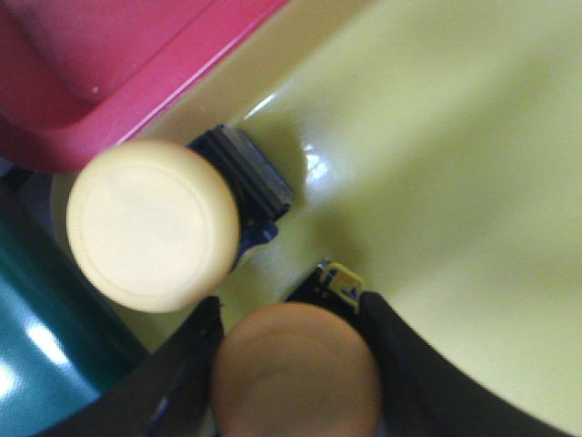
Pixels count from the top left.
<question>the yellow button at (155, 232) less than 20 millimeters from the end effector fingertips
(yes/no)</question>
<answer>no</answer>
